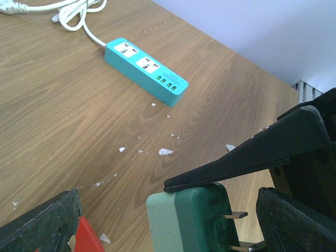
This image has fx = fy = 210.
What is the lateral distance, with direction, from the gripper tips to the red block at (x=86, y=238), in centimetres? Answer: 6.4 centimetres to the left
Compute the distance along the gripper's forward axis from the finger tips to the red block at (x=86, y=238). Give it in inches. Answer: 1.4 inches
